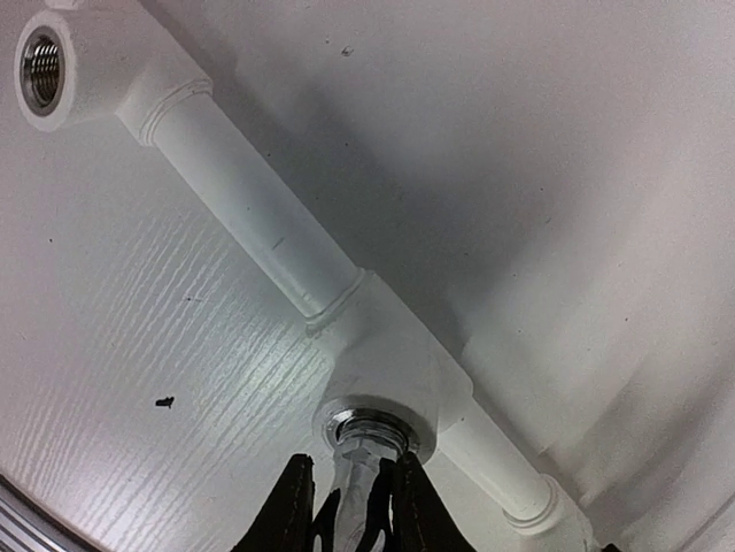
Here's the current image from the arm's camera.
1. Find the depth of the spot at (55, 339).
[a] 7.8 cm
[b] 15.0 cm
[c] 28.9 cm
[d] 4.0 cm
b
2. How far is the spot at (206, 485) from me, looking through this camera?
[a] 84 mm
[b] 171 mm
b
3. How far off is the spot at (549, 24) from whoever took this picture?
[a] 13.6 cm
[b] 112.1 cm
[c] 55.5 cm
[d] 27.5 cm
a
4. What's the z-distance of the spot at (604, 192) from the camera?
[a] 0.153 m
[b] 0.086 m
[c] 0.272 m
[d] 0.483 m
a
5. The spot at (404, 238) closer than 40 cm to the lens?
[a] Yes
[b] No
a
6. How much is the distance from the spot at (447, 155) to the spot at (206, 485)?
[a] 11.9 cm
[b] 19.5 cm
b
